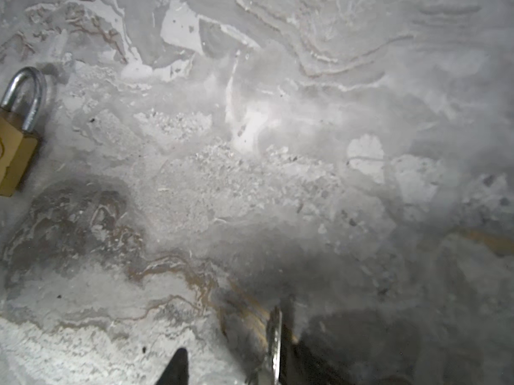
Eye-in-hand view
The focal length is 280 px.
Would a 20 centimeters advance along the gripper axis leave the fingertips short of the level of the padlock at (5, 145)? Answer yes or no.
no

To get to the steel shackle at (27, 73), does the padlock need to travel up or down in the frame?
up

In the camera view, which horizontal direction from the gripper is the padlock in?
left

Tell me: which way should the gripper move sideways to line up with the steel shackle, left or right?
left

